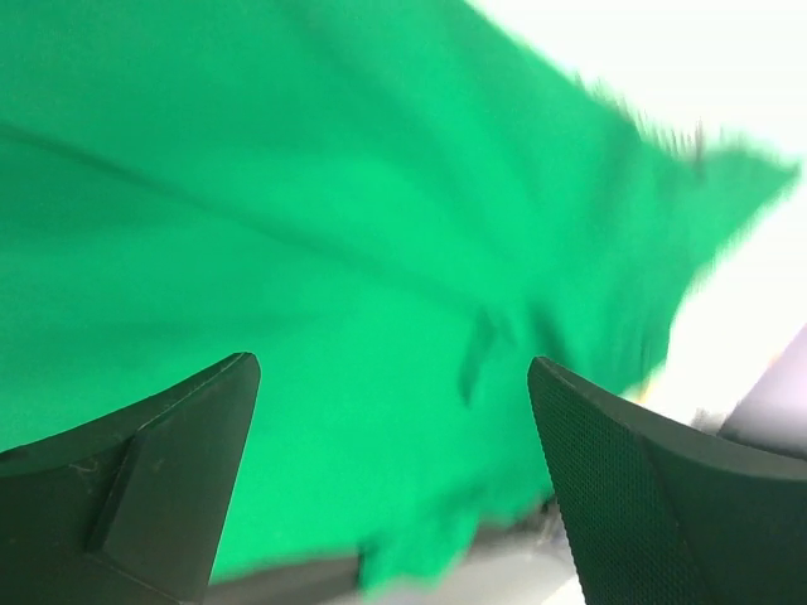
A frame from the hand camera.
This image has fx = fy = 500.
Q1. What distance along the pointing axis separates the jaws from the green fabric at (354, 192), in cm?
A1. Roughly 9 centimeters ahead of the tips.

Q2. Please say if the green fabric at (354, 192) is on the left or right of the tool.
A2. The answer is left.

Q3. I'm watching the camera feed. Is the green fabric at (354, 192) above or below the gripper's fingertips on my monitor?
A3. The green fabric at (354, 192) appears above the gripper's fingertips in the image.

